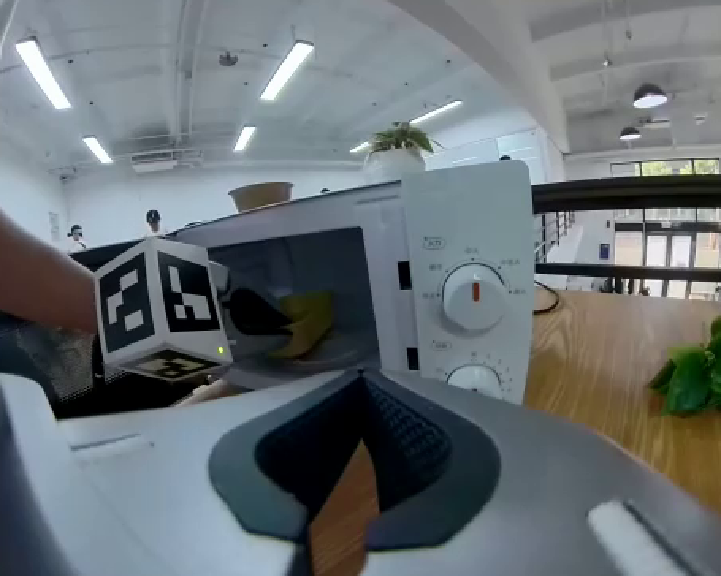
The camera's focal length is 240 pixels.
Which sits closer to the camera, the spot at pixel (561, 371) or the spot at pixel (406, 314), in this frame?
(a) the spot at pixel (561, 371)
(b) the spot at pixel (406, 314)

(b) the spot at pixel (406, 314)

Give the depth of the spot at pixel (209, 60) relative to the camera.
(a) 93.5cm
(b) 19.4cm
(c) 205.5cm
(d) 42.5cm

(c) 205.5cm

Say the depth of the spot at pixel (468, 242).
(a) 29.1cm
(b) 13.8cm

(b) 13.8cm

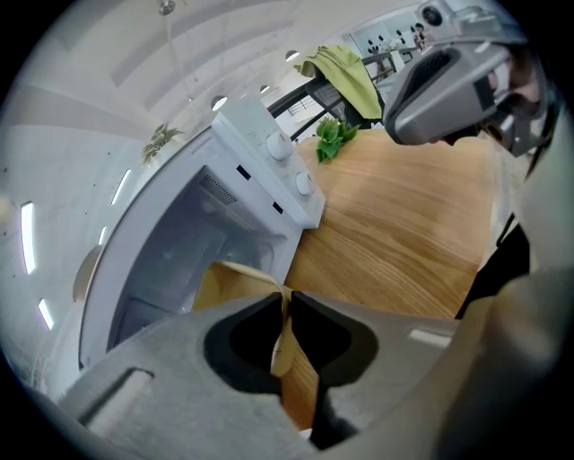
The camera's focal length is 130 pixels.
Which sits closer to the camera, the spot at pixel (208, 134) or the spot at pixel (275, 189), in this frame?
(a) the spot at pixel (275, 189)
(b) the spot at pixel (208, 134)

(b) the spot at pixel (208, 134)

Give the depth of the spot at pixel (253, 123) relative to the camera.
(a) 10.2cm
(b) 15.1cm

(b) 15.1cm

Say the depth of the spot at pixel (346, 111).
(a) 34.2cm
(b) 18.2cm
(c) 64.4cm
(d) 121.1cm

(c) 64.4cm

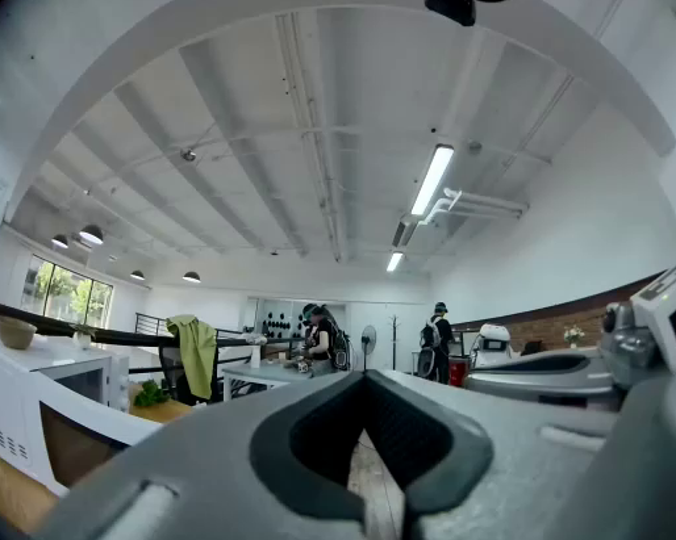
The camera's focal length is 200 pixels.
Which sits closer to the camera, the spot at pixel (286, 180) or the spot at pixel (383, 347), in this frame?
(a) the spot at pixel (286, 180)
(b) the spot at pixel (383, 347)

(a) the spot at pixel (286, 180)

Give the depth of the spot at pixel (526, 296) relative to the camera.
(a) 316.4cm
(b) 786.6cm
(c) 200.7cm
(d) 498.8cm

(c) 200.7cm

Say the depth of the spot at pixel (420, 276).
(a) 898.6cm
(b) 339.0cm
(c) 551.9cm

(c) 551.9cm

